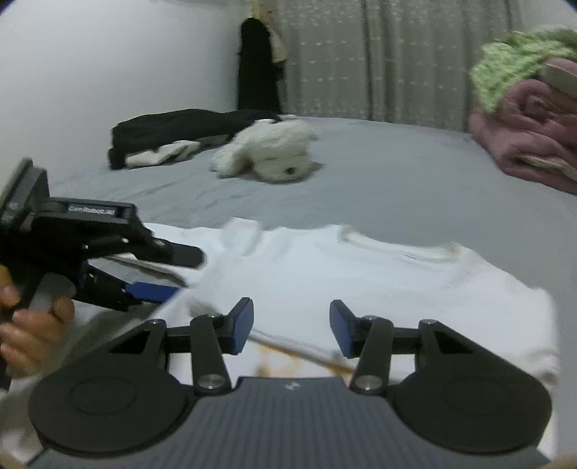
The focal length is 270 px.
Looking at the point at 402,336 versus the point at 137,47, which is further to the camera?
the point at 137,47

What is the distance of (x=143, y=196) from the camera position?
507mm

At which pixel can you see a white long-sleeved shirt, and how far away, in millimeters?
(361, 274), 251 millimeters

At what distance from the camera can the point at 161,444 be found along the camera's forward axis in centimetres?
3.4

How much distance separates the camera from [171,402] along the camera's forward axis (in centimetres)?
4.6

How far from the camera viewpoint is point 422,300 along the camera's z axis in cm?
21.2

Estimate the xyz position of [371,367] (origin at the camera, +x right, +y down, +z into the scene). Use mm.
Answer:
(21, 33, 62)

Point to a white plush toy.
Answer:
(274,155)

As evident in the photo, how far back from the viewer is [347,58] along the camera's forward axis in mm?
1867

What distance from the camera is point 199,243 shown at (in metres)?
0.335

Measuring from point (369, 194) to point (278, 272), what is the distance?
256 mm

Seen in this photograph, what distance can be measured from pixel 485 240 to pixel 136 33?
2.244 meters

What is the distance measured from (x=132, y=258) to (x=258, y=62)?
7.843 feet

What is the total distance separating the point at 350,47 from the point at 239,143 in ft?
6.572

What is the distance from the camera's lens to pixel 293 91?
2.260m

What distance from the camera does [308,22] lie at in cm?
181.6

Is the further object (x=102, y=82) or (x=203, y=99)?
(x=203, y=99)

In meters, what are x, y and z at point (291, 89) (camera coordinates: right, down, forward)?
(0.004, -1.421, 2.261)

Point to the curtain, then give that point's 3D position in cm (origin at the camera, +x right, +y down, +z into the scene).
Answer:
(379, 54), at (71.4, -149.1, 170.4)

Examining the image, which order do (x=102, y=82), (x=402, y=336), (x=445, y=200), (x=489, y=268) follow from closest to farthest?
(x=402, y=336) < (x=489, y=268) < (x=445, y=200) < (x=102, y=82)
